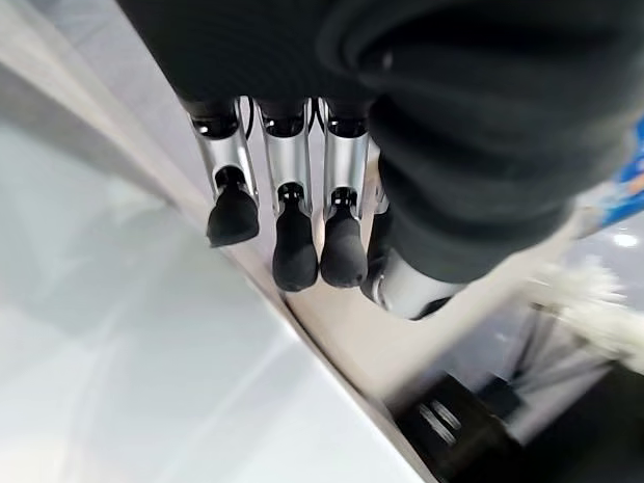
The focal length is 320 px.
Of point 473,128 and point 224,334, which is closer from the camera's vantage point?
point 473,128

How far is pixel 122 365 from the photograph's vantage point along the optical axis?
0.338 feet

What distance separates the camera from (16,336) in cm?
9.8

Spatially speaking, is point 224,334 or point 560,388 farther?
point 560,388

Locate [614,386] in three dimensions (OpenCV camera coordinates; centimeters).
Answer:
(17.9, 8.9, 19.0)

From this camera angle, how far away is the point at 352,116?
0.114 metres

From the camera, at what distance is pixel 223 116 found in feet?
0.381

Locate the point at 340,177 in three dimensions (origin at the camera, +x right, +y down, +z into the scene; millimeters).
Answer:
(7, -26, 136)

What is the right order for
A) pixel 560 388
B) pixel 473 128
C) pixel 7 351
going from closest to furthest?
pixel 473 128
pixel 7 351
pixel 560 388

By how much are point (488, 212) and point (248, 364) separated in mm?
93

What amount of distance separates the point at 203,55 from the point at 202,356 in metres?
0.089

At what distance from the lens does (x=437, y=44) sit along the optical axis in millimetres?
50

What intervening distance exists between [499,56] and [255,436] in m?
0.126

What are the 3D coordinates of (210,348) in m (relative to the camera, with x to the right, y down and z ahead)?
(-0.039, 0.037, 0.110)

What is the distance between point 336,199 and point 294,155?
0.083 ft

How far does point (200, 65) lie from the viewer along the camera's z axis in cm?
7.1

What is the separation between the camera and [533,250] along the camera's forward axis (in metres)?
0.209

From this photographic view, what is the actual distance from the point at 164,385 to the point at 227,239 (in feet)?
0.177

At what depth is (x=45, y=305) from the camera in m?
0.101

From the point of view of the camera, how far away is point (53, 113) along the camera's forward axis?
112 mm

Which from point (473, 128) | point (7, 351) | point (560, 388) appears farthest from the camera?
point (560, 388)

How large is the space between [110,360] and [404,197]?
10.3cm

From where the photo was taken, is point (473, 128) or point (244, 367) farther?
point (244, 367)
